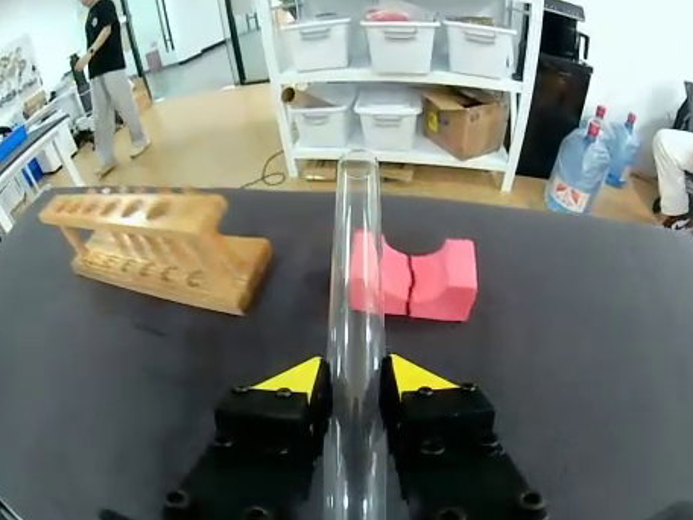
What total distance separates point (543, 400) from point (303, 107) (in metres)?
1.520

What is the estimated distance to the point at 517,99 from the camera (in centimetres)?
127.7

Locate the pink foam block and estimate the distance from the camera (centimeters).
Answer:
[421,277], 21.5 centimeters

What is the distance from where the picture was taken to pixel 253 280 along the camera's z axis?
24.2 cm

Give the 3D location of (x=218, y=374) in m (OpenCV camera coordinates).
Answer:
(-0.089, 0.080, 0.200)

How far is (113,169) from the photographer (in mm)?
2160

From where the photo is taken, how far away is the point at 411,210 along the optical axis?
29.6 centimetres

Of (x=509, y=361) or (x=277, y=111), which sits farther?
(x=277, y=111)

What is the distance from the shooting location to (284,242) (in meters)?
0.279

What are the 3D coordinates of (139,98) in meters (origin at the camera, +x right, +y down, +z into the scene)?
(-2.611, -1.944, 2.992)

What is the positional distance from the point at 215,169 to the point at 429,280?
6.580 ft

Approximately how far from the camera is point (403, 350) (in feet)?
0.671

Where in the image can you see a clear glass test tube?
(354, 345)

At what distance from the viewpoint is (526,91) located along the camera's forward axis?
3.533 feet

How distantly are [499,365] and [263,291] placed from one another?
0.181m

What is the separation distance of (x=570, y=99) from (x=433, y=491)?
5.750 feet

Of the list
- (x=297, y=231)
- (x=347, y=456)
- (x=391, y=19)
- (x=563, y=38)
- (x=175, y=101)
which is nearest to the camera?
(x=347, y=456)

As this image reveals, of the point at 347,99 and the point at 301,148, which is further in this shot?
the point at 301,148

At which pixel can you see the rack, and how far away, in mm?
[161, 248], 255 mm

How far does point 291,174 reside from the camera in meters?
1.707
